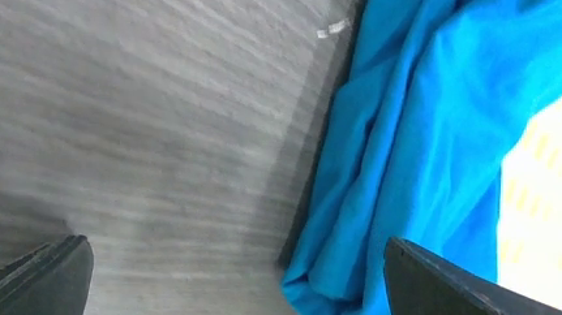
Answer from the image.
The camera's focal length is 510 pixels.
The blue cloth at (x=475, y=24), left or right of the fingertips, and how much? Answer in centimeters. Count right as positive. 10.0
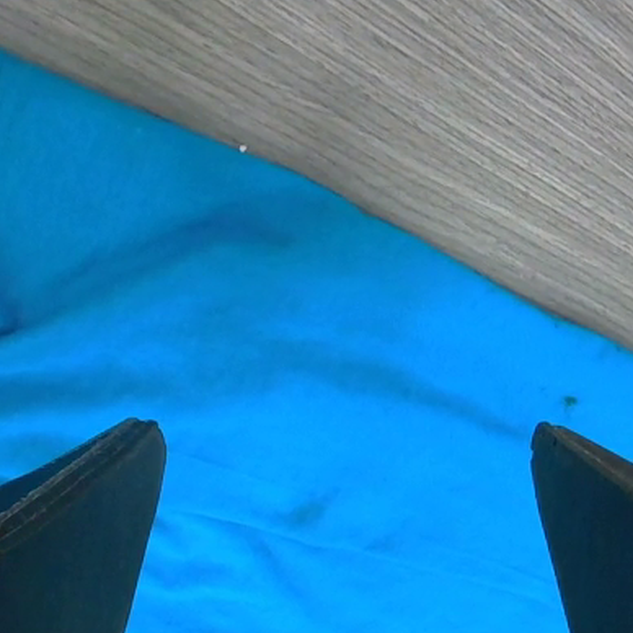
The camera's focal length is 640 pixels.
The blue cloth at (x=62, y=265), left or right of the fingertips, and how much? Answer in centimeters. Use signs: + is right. -8.6
